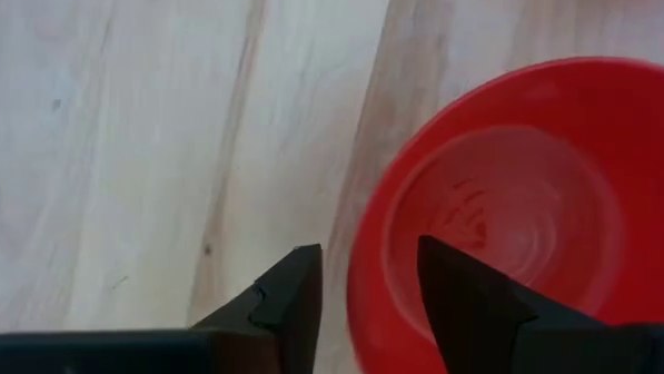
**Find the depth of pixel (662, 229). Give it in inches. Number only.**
4.8

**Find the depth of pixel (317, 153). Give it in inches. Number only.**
5.2

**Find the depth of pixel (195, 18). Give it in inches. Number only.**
5.0

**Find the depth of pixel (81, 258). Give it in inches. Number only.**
5.4

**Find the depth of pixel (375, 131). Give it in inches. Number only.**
5.2

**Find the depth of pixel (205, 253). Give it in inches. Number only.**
5.4

